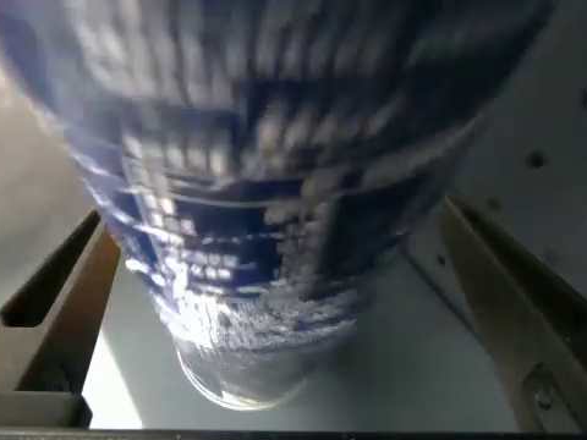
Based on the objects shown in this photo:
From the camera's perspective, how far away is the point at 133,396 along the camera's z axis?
7.14 inches

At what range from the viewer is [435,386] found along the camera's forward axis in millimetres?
196

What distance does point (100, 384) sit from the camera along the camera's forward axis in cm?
18.3

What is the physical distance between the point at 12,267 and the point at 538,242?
0.256 meters

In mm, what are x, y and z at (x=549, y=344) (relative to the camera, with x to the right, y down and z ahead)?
(47, 23, 78)

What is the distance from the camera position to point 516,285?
0.288ft

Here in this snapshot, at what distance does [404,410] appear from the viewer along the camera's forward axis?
19.0 centimetres

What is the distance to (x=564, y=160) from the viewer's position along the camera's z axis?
0.451 feet

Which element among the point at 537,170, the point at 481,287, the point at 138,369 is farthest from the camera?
the point at 138,369

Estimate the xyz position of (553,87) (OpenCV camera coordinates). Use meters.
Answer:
(0.080, -0.041, 0.130)

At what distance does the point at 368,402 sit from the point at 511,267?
124 millimetres

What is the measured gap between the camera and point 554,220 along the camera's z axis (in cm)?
14.9

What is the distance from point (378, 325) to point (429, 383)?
0.035 m

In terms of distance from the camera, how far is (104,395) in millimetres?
180

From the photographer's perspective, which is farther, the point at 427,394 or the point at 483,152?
the point at 427,394

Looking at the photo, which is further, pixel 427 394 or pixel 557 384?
pixel 427 394

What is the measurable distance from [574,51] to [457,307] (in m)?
0.125

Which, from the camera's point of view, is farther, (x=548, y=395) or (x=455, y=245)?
(x=455, y=245)

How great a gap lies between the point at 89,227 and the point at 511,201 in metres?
0.148

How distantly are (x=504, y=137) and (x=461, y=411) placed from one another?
12.6 cm

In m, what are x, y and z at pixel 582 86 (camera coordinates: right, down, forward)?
(0.084, -0.039, 0.124)

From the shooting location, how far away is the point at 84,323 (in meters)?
0.087

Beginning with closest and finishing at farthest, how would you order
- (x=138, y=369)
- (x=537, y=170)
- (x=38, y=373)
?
(x=38, y=373) < (x=537, y=170) < (x=138, y=369)
